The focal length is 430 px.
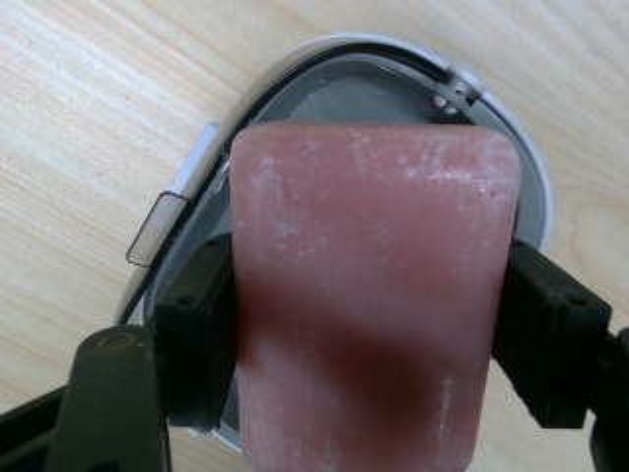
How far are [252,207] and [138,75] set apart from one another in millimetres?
107

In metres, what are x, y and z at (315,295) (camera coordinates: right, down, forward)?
(0.000, 0.009, 0.067)

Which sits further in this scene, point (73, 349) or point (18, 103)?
point (73, 349)

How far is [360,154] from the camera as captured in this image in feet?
0.201

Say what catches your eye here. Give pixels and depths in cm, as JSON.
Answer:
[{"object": "soap dish", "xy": [533, 199], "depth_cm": 15.7}, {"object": "pink soap bar", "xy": [368, 295], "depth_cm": 6.6}]

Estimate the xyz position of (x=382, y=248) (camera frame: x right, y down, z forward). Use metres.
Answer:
(0.010, 0.002, 0.063)

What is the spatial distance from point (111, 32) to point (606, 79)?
0.549 ft

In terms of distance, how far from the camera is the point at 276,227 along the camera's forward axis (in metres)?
0.065

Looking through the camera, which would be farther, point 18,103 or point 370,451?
point 18,103

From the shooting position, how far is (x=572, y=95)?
5.72 inches

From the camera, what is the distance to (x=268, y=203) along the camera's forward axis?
0.212 ft

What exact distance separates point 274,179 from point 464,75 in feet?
0.337

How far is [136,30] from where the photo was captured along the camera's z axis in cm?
14.0

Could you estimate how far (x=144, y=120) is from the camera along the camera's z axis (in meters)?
0.151

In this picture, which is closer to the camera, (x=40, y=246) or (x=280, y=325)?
(x=280, y=325)

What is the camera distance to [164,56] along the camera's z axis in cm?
14.3

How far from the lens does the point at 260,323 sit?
7.1 centimetres

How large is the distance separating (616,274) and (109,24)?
0.211 m
